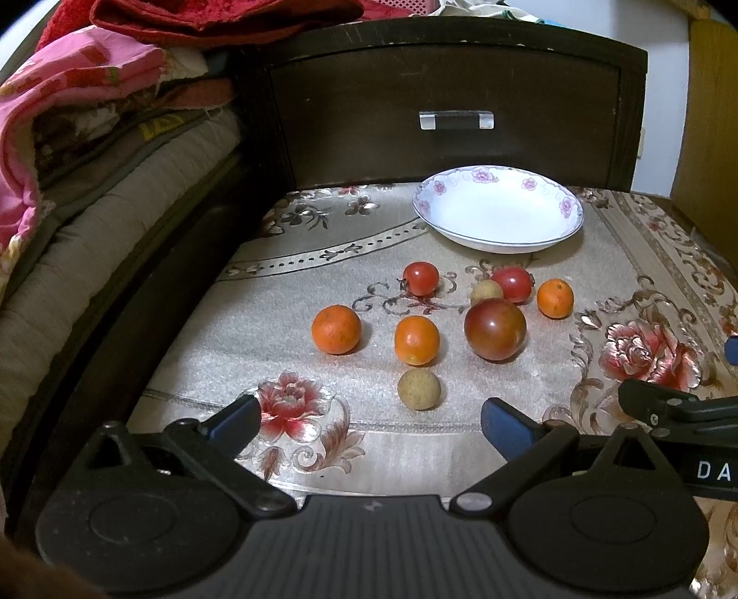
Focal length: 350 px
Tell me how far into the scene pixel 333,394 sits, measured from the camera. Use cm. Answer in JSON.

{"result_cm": 22.2}

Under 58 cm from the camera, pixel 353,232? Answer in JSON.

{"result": true}

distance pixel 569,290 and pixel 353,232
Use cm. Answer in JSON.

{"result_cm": 23.2}

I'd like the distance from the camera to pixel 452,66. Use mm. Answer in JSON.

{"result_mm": 312}

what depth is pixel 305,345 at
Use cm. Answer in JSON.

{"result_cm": 25.5}

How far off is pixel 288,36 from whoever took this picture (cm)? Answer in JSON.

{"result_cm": 29.6}

